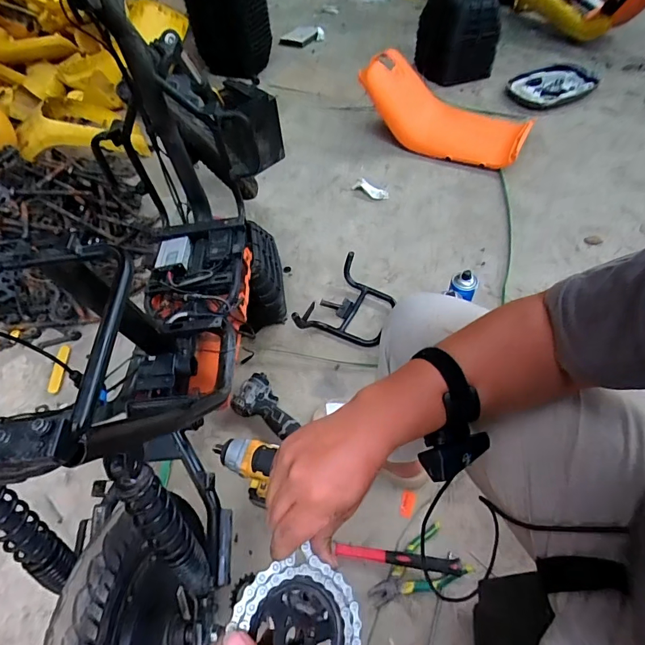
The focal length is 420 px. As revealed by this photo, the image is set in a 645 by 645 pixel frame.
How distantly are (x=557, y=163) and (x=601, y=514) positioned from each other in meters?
1.346

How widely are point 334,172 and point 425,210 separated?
34.6cm

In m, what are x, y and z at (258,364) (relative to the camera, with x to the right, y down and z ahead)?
(-0.169, 0.109, 1.087)

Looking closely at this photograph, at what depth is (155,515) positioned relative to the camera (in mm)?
481

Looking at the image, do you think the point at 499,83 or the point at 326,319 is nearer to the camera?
the point at 326,319

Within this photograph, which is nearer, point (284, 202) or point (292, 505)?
point (292, 505)

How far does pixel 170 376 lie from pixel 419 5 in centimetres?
202.5

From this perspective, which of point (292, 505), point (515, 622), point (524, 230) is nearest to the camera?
point (292, 505)

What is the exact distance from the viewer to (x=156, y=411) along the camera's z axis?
2.435 ft

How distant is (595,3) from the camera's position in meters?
1.857

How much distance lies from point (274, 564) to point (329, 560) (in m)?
0.047

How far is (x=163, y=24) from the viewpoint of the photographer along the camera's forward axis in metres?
1.619

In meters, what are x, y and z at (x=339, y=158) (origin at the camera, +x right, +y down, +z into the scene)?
(0.059, -0.576, 1.456)

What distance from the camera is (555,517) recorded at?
16.92 inches

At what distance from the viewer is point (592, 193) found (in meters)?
1.361

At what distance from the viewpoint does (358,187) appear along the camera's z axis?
1.402 m

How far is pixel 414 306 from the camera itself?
53.5 cm

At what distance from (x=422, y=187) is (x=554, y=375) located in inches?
43.33

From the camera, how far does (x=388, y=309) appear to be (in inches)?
45.93

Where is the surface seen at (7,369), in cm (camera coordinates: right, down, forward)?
(-86.4, 12.8, 113.9)

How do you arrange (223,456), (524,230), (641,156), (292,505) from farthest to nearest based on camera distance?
(641,156) → (524,230) → (223,456) → (292,505)

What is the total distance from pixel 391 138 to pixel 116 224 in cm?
96.3

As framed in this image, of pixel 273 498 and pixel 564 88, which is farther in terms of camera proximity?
pixel 564 88
